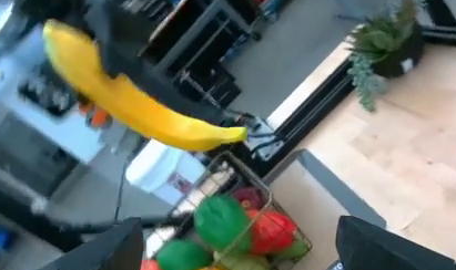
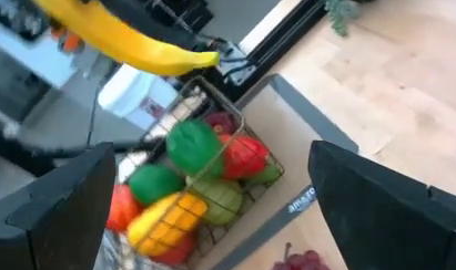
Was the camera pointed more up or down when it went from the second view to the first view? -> Up.
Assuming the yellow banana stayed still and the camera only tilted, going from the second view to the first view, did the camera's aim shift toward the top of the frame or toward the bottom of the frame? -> Toward the top of the frame.
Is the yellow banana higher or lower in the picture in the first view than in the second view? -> Lower.
